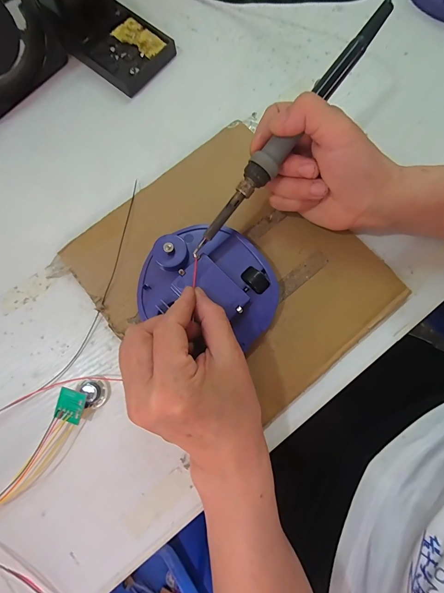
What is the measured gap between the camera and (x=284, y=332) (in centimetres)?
25.5

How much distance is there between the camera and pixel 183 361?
172 millimetres

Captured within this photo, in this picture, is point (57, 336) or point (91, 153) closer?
point (57, 336)

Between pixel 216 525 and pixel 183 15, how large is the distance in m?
0.474

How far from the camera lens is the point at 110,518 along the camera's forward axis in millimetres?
240

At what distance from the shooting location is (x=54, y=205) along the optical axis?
28.7 centimetres

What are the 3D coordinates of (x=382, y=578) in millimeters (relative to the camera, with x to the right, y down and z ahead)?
(134, 235, 265)

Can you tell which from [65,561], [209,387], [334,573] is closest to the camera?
[209,387]

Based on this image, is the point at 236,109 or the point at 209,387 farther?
the point at 236,109

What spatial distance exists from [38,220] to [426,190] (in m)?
0.330

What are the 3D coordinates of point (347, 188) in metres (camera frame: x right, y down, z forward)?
(0.090, -0.079, 0.216)

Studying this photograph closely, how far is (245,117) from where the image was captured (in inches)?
11.63

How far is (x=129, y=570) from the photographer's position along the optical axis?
0.760 ft

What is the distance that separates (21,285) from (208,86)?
0.265 meters

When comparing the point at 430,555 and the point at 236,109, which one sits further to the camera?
the point at 236,109

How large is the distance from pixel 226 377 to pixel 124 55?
0.336 metres

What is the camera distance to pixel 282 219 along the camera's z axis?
0.270m

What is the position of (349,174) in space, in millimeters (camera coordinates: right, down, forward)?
(88, -85, 208)

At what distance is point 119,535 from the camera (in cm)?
23.8

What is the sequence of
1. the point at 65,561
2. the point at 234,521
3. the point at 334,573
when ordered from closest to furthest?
the point at 234,521 < the point at 65,561 < the point at 334,573

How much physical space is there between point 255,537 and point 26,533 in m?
0.176

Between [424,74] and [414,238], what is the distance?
18.4cm

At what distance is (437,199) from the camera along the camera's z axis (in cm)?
21.8
